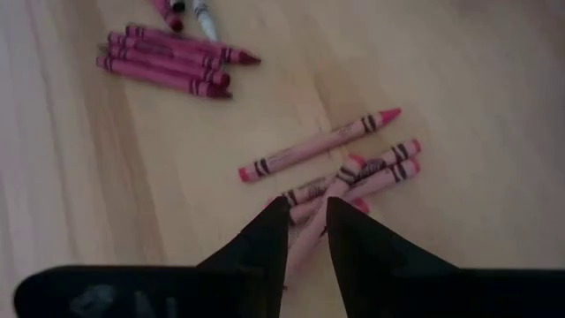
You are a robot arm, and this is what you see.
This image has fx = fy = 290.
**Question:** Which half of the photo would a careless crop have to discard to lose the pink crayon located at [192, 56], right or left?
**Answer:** left

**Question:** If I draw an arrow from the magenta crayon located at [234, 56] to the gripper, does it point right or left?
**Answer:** right

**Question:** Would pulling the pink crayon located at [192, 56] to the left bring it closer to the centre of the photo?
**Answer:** no

